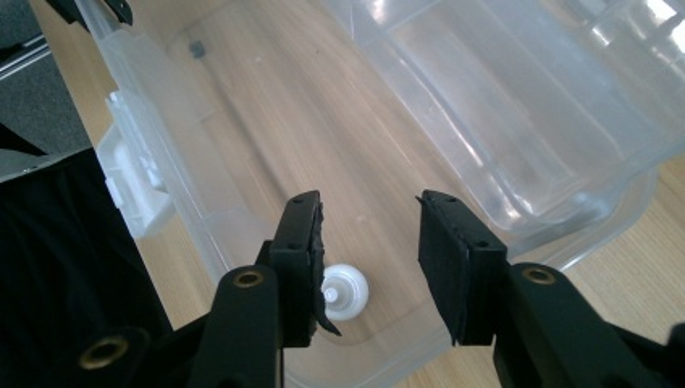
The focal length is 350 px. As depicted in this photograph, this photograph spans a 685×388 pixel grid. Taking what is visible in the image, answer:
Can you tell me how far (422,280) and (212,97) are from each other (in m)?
0.22

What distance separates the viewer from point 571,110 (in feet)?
0.85

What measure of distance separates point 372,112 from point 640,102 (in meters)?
0.20

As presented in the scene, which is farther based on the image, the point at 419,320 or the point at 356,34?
the point at 356,34

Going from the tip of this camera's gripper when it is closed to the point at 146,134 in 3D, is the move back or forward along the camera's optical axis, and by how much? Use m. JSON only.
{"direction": "forward", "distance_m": 0.065}

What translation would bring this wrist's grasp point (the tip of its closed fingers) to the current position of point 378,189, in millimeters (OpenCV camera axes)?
(18, -10, 146)

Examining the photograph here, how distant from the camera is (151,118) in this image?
0.19 metres

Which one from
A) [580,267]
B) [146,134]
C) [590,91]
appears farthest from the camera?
[590,91]

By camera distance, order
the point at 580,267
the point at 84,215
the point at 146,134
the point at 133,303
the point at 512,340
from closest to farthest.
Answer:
1. the point at 512,340
2. the point at 146,134
3. the point at 580,267
4. the point at 133,303
5. the point at 84,215

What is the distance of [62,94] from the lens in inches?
42.16

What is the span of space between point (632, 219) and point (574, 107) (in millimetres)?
88

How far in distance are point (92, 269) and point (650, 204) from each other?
0.42m

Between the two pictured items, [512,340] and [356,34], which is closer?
[512,340]

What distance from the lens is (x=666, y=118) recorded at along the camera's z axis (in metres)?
0.25

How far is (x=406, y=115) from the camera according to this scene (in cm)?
27.0

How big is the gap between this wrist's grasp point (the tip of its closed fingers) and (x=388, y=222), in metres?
0.14

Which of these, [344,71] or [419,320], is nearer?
[419,320]

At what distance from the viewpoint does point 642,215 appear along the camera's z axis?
0.24 m

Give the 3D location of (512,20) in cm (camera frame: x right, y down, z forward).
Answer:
(13.9, -14.1, 28.3)

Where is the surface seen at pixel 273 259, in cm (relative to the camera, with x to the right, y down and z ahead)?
(-1.4, 1.4, 7.4)

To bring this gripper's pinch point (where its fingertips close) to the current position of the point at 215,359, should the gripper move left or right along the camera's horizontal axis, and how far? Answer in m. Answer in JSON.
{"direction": "left", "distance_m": 0.027}

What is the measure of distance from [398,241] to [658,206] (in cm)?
17.8

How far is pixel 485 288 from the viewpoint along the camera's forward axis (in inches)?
2.85

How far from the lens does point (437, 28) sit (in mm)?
288

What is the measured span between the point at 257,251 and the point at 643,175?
0.28m

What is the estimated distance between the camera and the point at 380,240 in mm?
249

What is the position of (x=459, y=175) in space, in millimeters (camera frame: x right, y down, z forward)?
(86, -14, 255)
